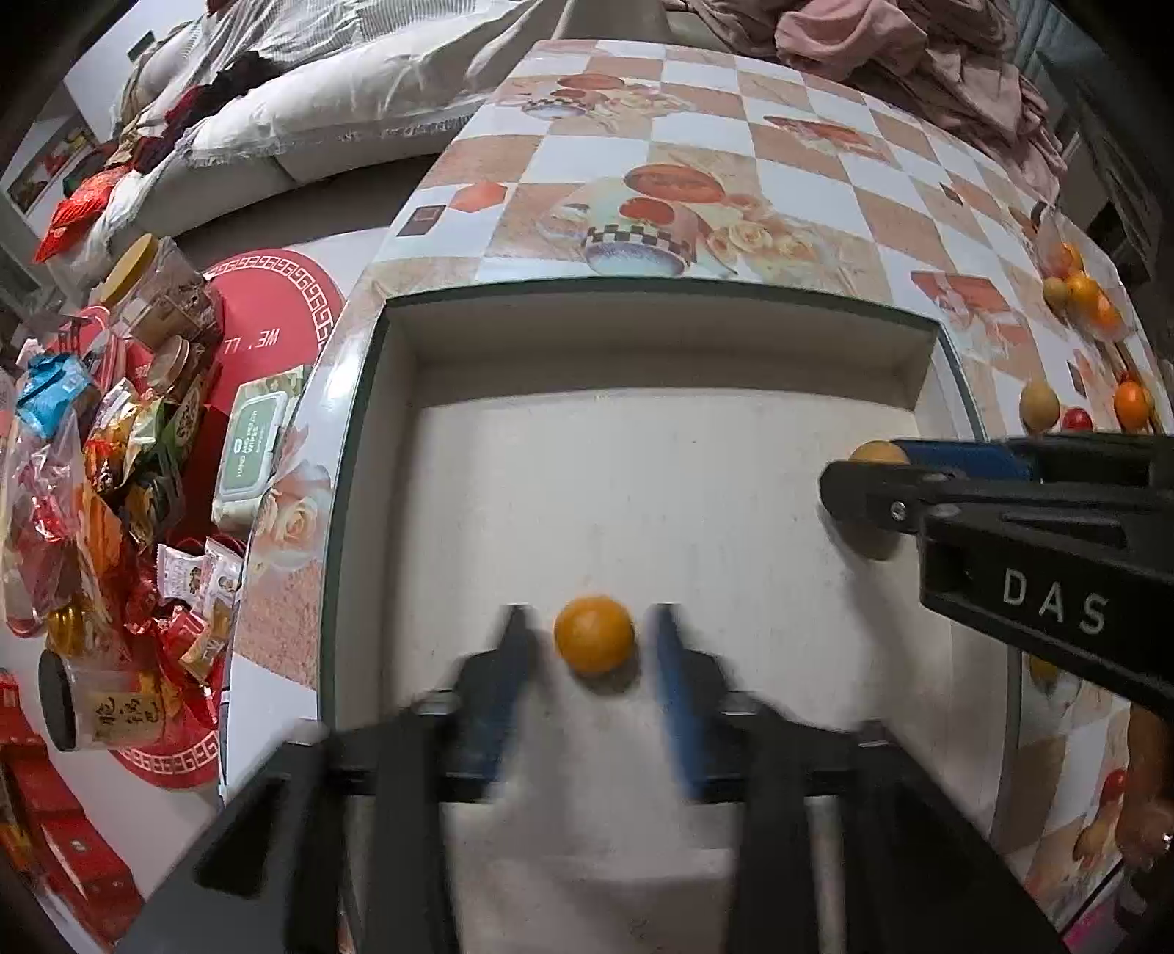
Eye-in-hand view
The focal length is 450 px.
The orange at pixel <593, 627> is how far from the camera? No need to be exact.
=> Its depth is about 11cm.
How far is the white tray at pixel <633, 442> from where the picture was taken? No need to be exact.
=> Somewhere near 15cm.
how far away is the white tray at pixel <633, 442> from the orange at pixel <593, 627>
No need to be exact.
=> Straight line: 6cm.
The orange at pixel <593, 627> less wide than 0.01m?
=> no
